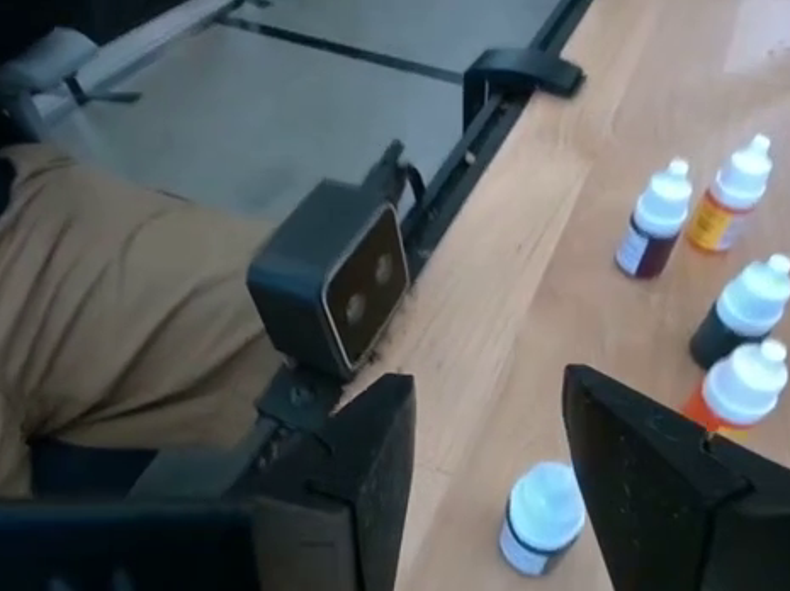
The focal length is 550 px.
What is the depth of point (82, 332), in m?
0.496
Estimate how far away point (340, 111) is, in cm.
170.5
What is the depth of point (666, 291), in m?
0.209
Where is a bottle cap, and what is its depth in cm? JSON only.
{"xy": [546, 498], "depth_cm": 12.8}
